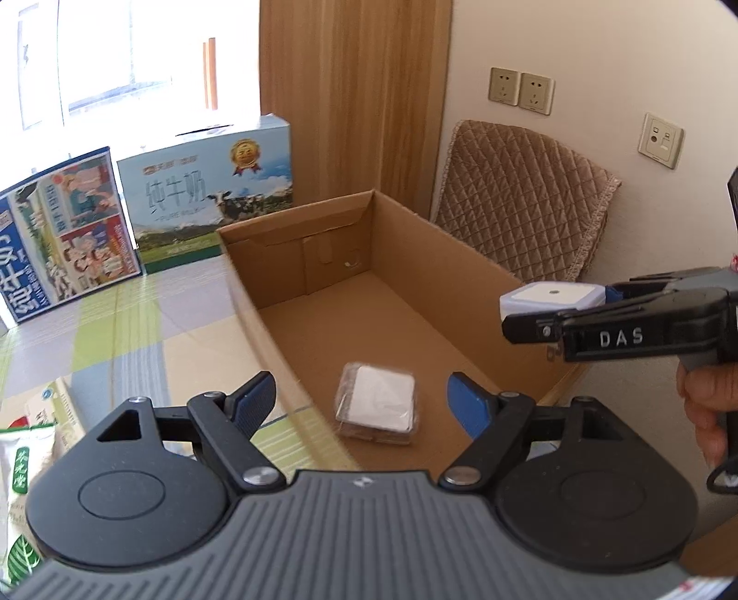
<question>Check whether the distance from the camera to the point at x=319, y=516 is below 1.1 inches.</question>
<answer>no</answer>
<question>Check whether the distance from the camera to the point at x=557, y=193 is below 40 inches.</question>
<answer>yes</answer>
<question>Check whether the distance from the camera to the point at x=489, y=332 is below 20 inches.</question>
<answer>yes</answer>
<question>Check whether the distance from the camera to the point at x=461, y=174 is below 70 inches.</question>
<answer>yes</answer>
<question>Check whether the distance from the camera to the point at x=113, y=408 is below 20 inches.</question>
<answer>yes</answer>
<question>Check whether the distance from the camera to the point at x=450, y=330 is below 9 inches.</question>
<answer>no</answer>
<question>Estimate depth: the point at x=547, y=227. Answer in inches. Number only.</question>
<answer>24.7</answer>
